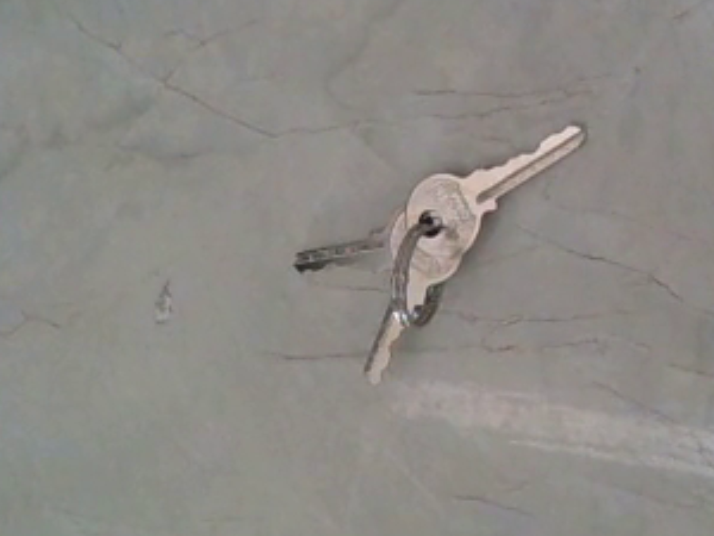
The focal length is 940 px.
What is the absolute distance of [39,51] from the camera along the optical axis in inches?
9.12

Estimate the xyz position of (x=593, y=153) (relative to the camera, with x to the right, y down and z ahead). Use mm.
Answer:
(43, -21, 164)

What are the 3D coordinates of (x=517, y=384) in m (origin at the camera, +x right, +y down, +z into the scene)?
(0.032, 0.023, 0.184)

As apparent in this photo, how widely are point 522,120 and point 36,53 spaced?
0.408 feet

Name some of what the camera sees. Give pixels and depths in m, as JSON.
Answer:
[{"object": "keys", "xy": [431, 232], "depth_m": 0.186}]

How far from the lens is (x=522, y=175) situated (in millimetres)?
172

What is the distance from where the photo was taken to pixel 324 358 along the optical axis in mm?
208

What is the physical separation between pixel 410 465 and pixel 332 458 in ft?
0.067

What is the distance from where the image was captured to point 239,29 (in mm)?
199

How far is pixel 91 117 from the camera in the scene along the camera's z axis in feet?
0.748

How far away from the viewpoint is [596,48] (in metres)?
0.159

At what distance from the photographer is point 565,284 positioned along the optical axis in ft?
0.568

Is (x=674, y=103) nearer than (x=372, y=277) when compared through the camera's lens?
Yes

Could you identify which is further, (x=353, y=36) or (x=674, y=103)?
(x=353, y=36)

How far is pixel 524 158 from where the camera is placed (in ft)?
0.559

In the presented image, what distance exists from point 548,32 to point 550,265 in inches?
1.69

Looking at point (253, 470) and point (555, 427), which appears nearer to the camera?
point (555, 427)

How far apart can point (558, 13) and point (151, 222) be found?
11.0 centimetres
